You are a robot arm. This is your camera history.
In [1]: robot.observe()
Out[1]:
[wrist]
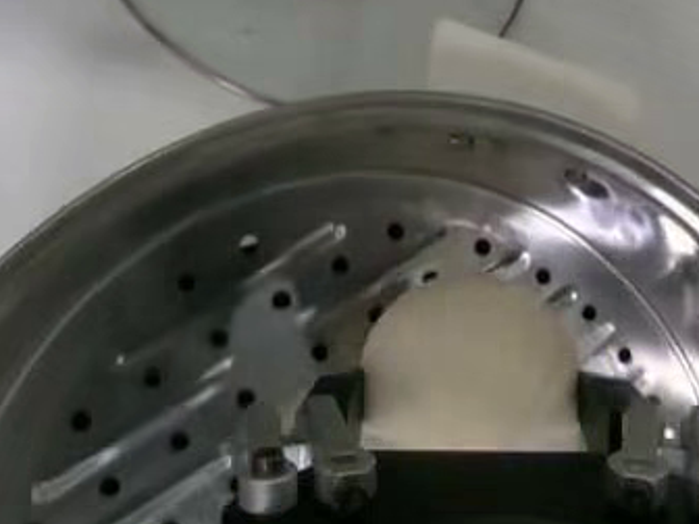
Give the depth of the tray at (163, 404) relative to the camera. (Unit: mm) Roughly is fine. Around 242 millimeters.
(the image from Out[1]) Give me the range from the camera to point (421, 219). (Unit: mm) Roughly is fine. Around 259 millimeters.
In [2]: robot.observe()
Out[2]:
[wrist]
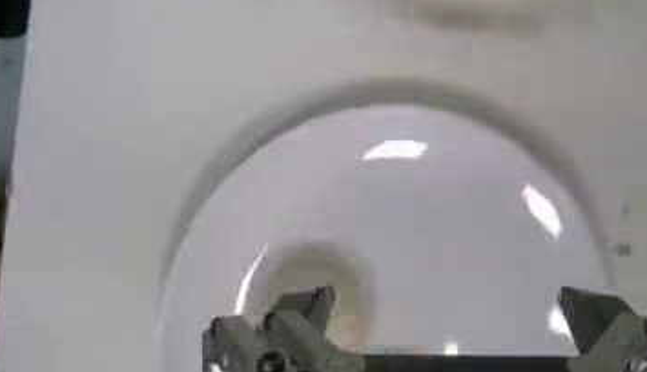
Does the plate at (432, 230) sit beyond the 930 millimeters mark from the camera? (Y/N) N.
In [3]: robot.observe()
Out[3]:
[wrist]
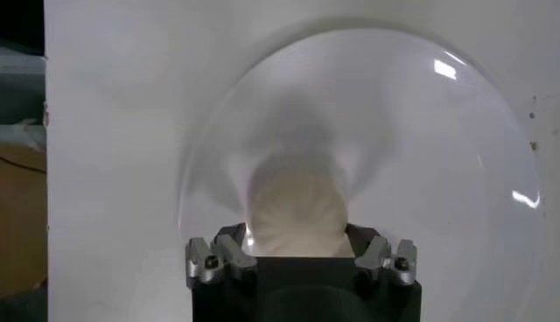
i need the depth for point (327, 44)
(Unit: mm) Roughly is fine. Around 235 millimeters.
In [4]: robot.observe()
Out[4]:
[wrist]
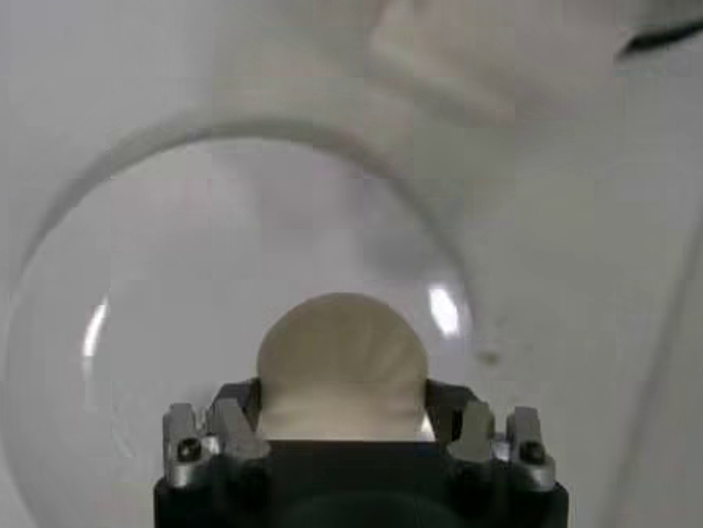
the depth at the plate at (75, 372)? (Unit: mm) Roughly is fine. Around 320 millimeters.
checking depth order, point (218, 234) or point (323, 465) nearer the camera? Point (323, 465).
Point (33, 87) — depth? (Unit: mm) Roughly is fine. Around 312 millimeters.
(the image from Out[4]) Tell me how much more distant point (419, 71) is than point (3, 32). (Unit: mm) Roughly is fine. Around 73 millimeters.
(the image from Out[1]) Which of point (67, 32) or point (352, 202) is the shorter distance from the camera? Point (352, 202).
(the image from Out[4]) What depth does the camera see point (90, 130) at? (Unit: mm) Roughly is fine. Around 322 millimeters.
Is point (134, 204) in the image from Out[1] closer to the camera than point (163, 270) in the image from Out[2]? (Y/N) Y.
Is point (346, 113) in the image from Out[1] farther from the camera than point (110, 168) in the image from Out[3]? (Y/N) N.
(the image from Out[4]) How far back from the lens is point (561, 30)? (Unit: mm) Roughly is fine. Around 407 millimeters.
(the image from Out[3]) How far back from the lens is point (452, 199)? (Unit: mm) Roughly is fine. Around 269 millimeters.
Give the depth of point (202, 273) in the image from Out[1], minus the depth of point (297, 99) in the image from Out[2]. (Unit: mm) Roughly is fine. -194 millimeters.
